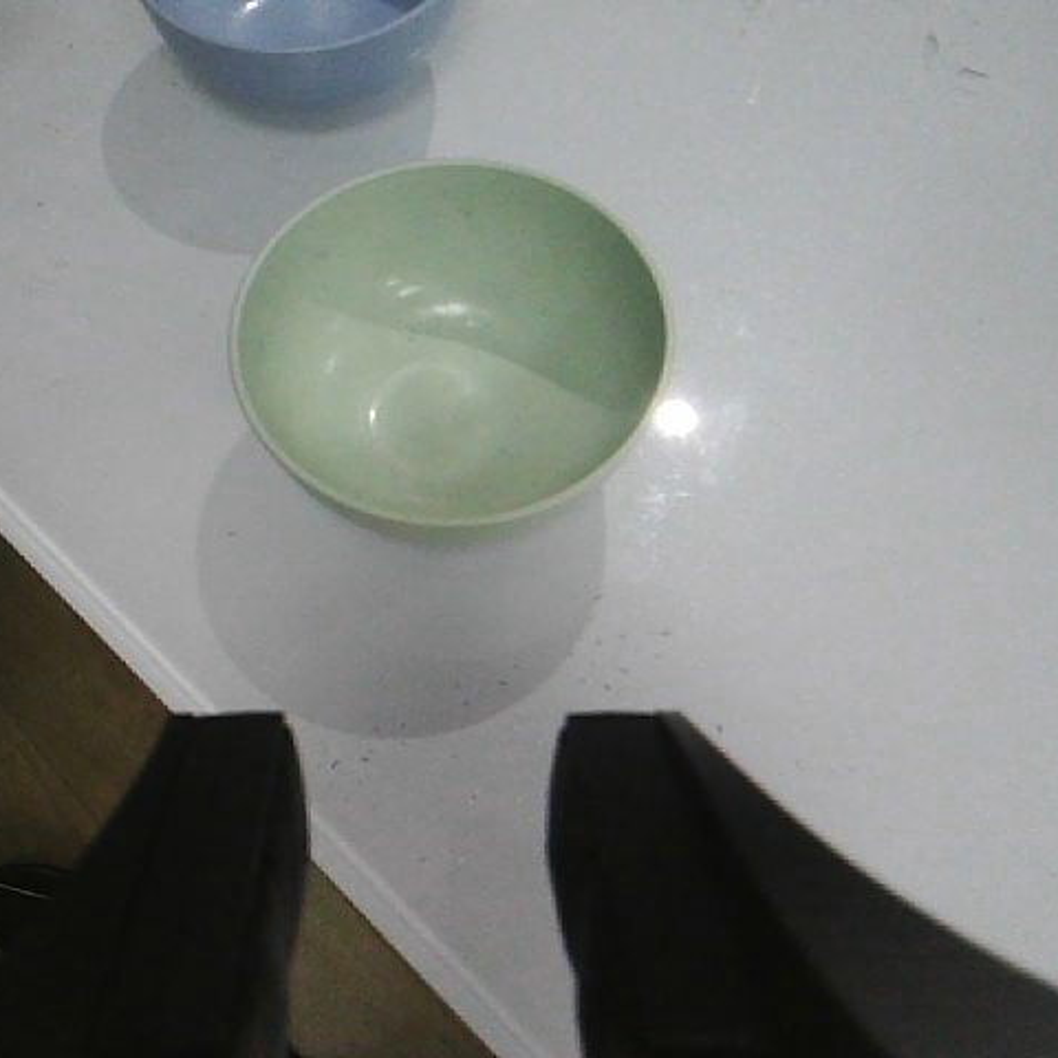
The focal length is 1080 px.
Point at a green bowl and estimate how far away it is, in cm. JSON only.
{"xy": [448, 331], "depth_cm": 38.9}
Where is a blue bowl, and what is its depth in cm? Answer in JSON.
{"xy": [267, 54], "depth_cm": 39.3}
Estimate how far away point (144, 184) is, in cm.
45.2
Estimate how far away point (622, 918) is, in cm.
8.2
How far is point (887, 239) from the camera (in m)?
0.435
